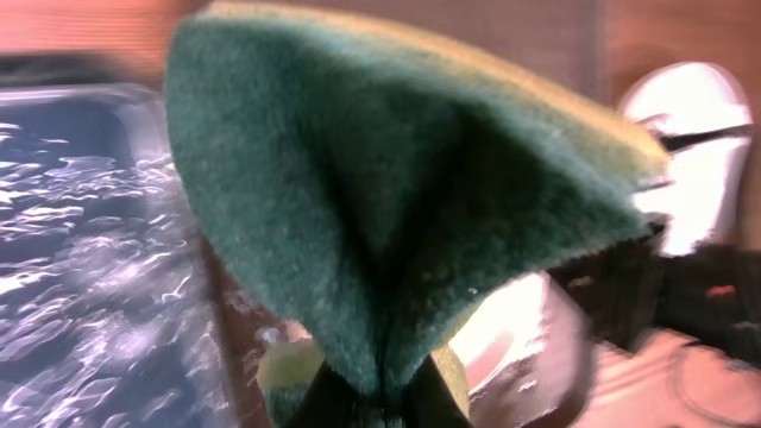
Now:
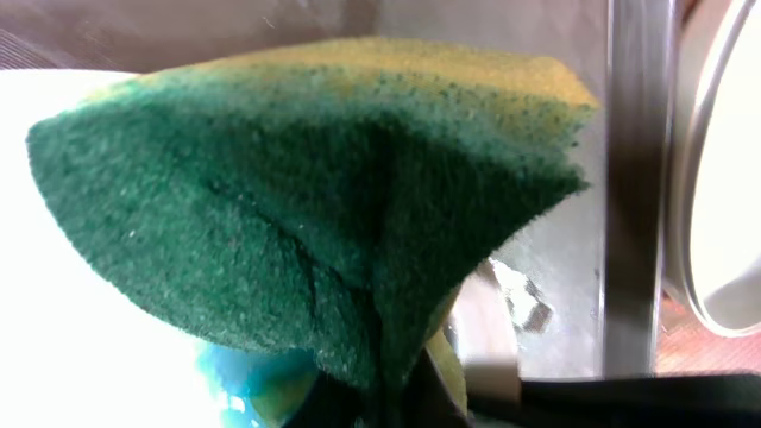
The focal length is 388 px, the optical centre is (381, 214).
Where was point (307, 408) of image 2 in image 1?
on the gripper
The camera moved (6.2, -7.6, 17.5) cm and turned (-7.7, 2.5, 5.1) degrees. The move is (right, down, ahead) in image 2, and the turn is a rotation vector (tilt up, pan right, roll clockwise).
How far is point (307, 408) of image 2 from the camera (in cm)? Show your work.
Same point in image 1: it moves with the camera, so can't triangulate
Depth by eye ~ 6.0 cm
